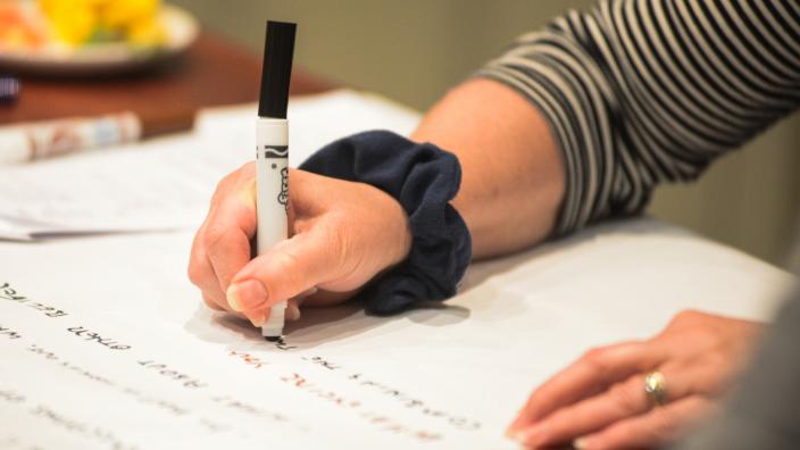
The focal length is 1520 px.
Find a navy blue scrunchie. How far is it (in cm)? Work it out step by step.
Pixel: (421, 206)
Edge pixels: (373, 131), (443, 299)
Size in pixels = sqrt((443 - 373)**2 + (299 - 131)**2) = 182 px
Physical size ~ 9.1 cm
Distance = focal length * physical size / size in pixels = 1520 * 9.1 / 182 = 76.0 cm
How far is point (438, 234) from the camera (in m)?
0.755
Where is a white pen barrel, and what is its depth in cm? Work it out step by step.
Pixel: (272, 199)
Edge pixels: (272, 119), (272, 335)
Size in pixels = 335 - 119 = 216 px
Physical size ~ 9.8 cm
Distance = focal length * physical size / size in pixels = 1520 * 9.8 / 216 = 69.0 cm
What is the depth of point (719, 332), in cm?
64.7
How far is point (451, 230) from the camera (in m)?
0.762
